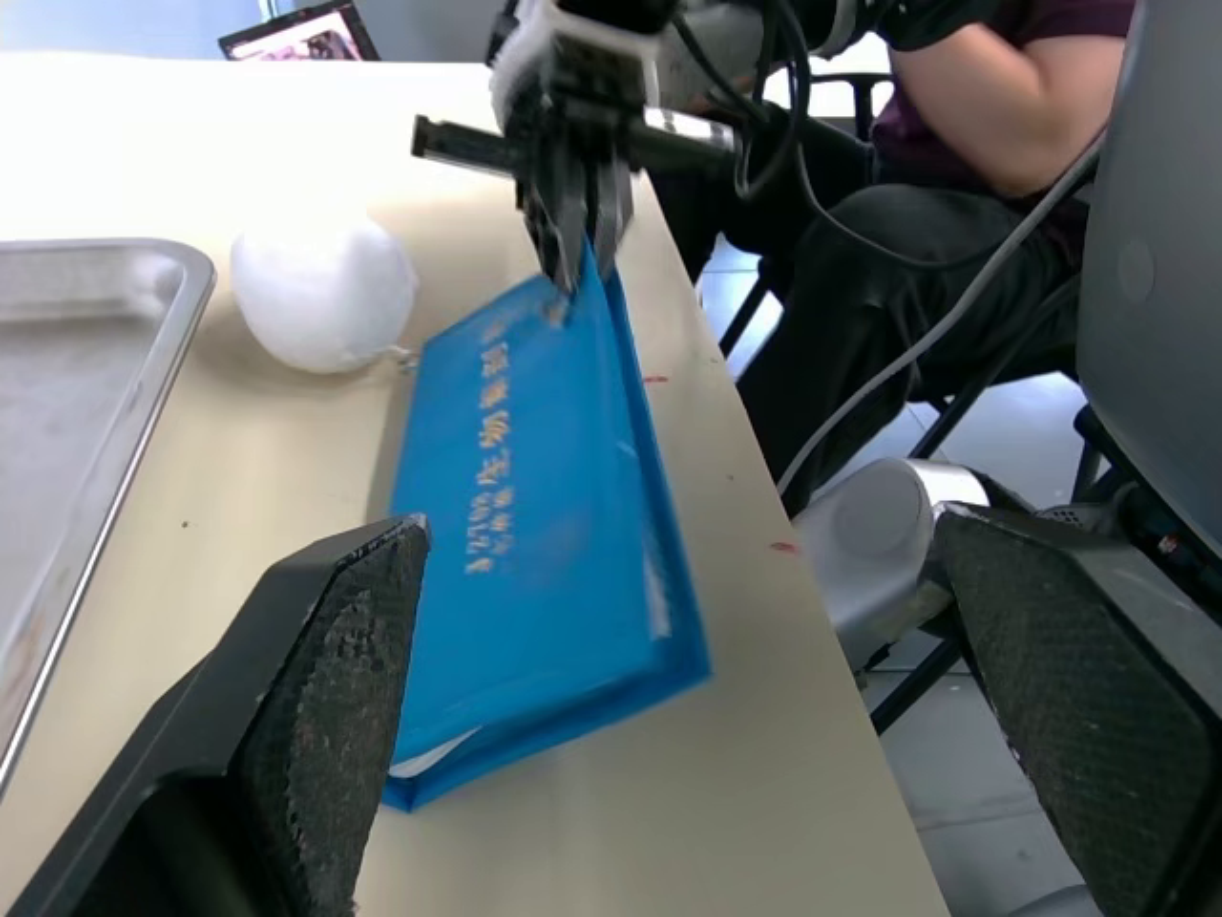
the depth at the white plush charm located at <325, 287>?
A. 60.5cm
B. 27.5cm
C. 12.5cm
B. 27.5cm
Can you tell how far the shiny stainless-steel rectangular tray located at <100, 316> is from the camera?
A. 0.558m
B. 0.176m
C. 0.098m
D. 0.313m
D. 0.313m
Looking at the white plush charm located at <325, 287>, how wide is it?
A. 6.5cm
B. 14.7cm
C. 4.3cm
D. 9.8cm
A. 6.5cm
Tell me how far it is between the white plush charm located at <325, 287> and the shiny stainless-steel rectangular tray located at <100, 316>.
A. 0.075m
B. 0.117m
B. 0.117m
